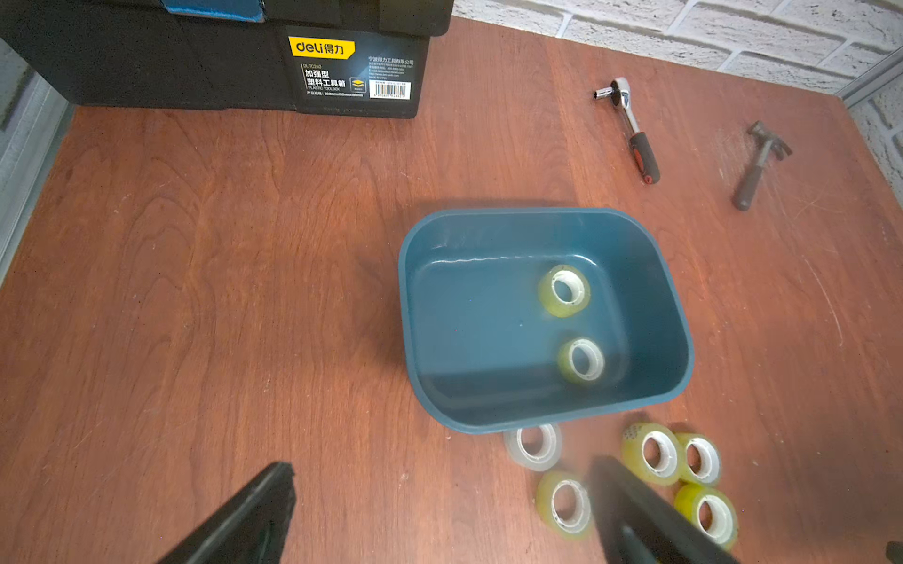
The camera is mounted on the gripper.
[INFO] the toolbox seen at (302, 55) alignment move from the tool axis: left 0.127 m, up 0.135 m
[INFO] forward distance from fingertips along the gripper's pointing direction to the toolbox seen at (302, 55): 0.278 m
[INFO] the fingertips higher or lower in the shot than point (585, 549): higher
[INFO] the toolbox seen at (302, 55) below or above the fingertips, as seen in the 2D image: above
